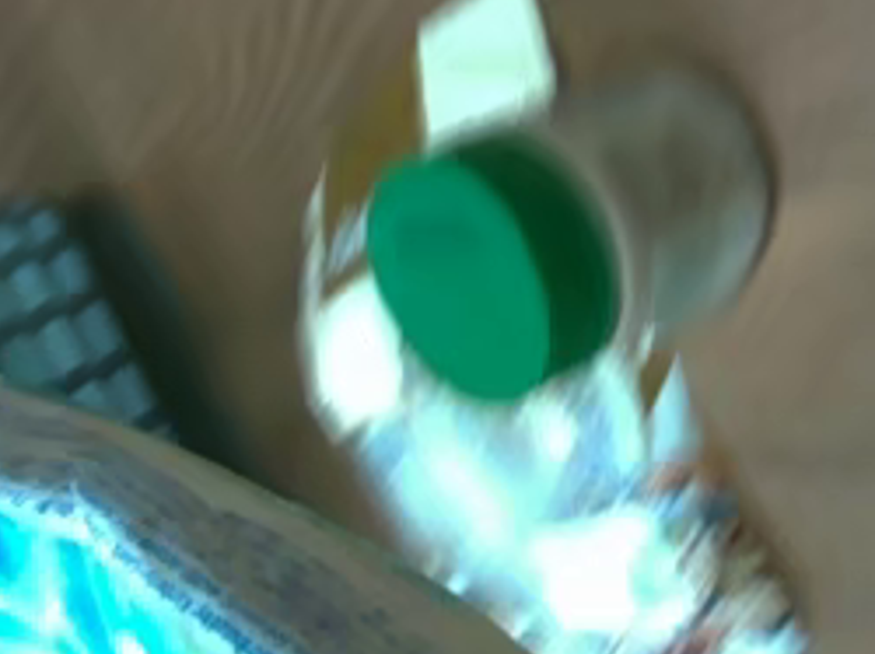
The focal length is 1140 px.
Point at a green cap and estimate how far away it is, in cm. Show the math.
Position in the image: (491, 246)
Edge pixels: (440, 156), (550, 375)
Apparent span = √((550 − 440)² + (375 − 156)²) = 245 px
Actual span ≈ 5.5 cm
Distance = focal length × actual span ÷ apparent span = 1140 × 5.5 ÷ 245 = 25.6 cm
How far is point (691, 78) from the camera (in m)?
0.286
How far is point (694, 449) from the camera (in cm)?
34.8
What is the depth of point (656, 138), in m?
0.267
